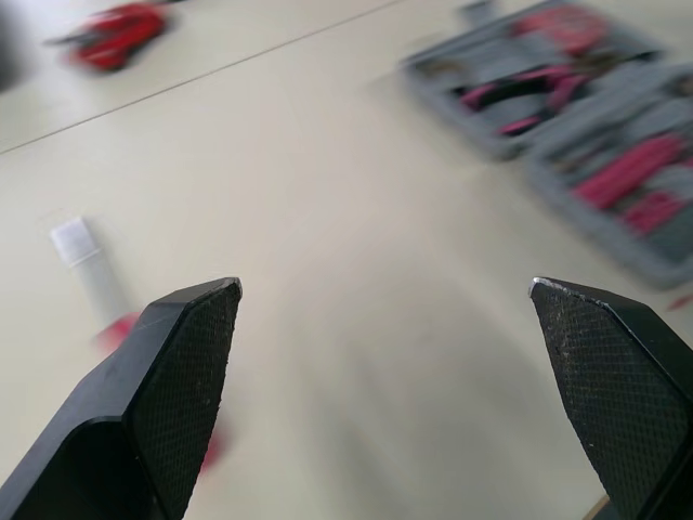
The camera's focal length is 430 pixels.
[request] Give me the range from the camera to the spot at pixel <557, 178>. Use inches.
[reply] The spot at pixel <557, 178> sits about 10.4 in away.
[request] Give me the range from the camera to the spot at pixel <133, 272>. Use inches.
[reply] The spot at pixel <133, 272> sits about 9.6 in away.
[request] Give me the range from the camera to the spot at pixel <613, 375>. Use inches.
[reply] The spot at pixel <613, 375> sits about 2.8 in away.
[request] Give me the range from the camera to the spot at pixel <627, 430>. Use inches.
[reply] The spot at pixel <627, 430> sits about 2.7 in away.
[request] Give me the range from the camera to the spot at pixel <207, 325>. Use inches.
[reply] The spot at pixel <207, 325> sits about 3.2 in away.
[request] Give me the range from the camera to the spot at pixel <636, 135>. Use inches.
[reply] The spot at pixel <636, 135> sits about 11.7 in away.
